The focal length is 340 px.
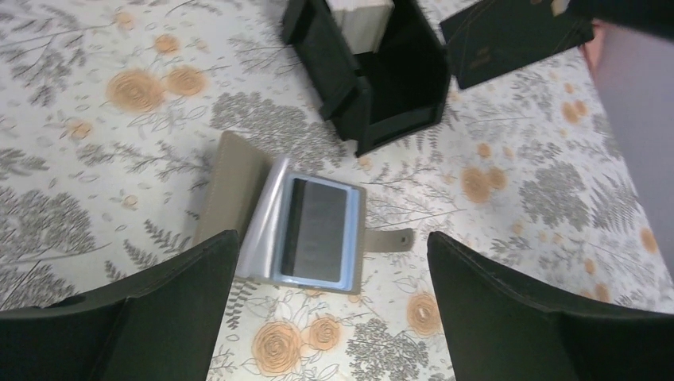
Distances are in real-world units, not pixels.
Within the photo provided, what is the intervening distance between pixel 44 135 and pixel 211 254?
0.219 meters

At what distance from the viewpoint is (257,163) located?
286 mm

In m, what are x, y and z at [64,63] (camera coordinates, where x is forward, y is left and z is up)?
(0.263, 0.213, 0.101)

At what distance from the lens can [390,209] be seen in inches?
13.82

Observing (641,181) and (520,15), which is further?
(641,181)

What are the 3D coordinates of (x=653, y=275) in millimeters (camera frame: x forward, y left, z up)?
(518, -482, -124)

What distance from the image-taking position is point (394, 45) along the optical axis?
37.4 centimetres

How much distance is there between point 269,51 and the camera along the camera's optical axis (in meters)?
0.344

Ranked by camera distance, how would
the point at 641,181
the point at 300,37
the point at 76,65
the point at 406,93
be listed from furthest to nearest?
the point at 641,181 → the point at 406,93 → the point at 300,37 → the point at 76,65

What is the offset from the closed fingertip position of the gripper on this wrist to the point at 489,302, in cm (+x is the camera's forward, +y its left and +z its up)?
(-5.9, -4.2, -1.0)

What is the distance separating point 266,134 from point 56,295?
19.5 cm

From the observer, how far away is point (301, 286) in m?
0.284

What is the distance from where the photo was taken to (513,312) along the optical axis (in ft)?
0.257

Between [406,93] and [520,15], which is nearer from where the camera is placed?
[520,15]

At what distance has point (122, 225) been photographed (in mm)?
248

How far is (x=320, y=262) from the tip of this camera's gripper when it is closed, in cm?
14.9

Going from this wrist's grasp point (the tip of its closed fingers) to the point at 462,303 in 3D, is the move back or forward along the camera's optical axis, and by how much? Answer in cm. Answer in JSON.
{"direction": "back", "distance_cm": 4.1}

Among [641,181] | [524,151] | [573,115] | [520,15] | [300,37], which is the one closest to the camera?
[520,15]

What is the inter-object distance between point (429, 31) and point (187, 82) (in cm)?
23.4

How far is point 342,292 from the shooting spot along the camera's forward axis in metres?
0.298

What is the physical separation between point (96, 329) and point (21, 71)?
29.0 cm

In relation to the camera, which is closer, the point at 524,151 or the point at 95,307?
the point at 95,307

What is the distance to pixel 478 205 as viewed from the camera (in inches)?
15.94

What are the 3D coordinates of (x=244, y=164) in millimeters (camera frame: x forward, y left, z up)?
(274, 76, 24)

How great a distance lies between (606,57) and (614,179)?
0.871 ft

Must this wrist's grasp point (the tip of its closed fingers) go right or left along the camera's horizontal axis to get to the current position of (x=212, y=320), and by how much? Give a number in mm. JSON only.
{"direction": "left", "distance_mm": 42}

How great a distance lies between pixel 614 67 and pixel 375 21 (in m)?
0.575
